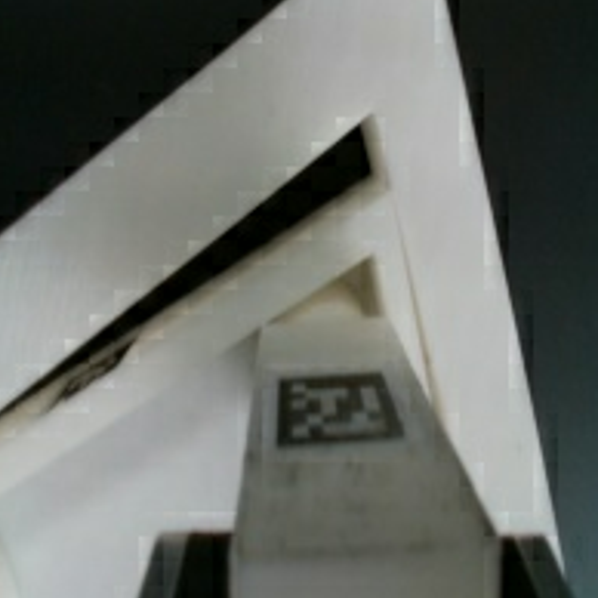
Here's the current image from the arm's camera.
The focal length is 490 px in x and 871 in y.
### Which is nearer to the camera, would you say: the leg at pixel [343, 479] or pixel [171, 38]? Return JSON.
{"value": "leg at pixel [343, 479]"}

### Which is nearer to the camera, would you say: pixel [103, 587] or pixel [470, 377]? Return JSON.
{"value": "pixel [470, 377]"}

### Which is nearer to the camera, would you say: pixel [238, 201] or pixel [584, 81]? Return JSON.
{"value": "pixel [238, 201]"}

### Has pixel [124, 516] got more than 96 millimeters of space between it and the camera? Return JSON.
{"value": true}

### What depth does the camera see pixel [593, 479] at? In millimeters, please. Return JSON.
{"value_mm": 149}

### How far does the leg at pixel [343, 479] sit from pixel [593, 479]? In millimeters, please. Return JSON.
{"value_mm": 120}

